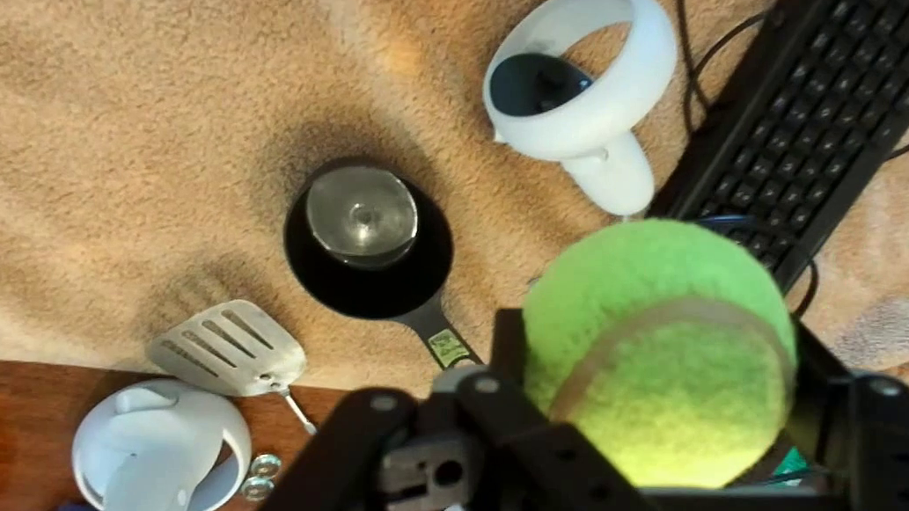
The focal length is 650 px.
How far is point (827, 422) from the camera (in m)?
0.130
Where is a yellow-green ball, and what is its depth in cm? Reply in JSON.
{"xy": [679, 412], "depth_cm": 13.5}
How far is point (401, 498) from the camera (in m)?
0.115
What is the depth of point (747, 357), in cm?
13.2
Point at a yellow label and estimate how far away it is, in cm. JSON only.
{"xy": [444, 345], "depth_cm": 37.6}
